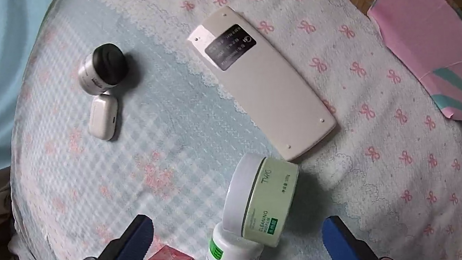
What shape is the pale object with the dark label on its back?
It is a long, flat rectangle with rounded corners.
How much is the distance from the green jar at (x=265, y=199) to the remote at (x=263, y=86), in cm? Leave out the unit.
9.3
Determine the length of the green jar at (x=265, y=199). (in cm) Leave out the unit.
6.4
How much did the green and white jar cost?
The photo doesn't show what the jar cost, so I can't tell.
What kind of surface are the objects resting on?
They are resting on a patterned cloth with small pink bows and a pale blue checked area.
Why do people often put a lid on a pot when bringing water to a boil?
A lid keeps heat and steam in, so the water boils sooner.
Would you say the green jar at (x=265, y=199) is wider than 2 centimeters?
yes
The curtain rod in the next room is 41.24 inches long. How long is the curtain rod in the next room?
The curtain rod is 41.24 inches long.
